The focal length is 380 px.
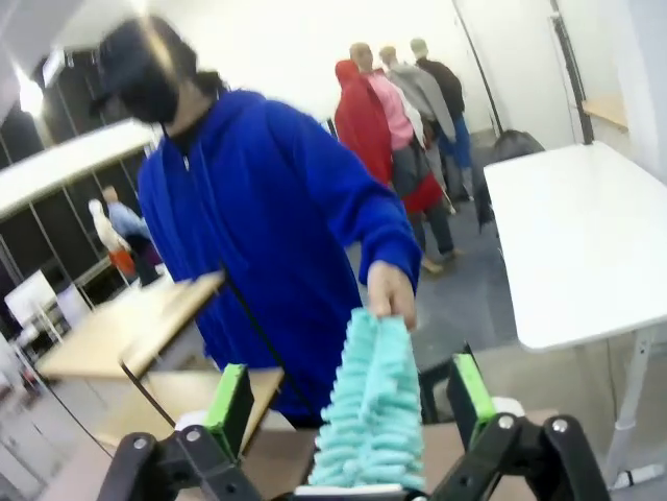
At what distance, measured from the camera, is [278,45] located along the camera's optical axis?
189.57 inches

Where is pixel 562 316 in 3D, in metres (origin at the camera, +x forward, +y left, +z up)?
(0.611, -0.430, -0.108)

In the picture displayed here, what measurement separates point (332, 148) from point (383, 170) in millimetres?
1721

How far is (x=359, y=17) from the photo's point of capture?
4.256m

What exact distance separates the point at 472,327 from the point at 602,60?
2409 millimetres

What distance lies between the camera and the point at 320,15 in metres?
4.392

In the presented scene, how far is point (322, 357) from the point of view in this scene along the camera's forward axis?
0.716 m

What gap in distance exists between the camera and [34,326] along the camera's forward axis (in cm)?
415.8

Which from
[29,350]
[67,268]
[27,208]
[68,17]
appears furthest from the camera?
[67,268]

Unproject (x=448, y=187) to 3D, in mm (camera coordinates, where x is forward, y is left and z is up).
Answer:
(3400, -1084, 683)

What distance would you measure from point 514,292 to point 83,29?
6408 millimetres

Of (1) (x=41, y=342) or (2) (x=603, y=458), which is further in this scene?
(1) (x=41, y=342)

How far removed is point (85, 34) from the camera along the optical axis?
13.493ft

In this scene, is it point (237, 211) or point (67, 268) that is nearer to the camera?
point (237, 211)

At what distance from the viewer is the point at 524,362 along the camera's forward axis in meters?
1.515

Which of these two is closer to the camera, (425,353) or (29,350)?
(425,353)

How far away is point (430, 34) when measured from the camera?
4.073 m

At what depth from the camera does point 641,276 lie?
1.909ft

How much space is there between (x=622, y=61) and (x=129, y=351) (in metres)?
1.651

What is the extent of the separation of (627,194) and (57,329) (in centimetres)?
636.8

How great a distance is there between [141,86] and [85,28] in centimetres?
588.2

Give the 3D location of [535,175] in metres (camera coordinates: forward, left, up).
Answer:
(1.236, -0.749, 0.311)

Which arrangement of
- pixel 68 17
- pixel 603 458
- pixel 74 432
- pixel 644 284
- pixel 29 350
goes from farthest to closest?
pixel 29 350 → pixel 74 432 → pixel 68 17 → pixel 603 458 → pixel 644 284
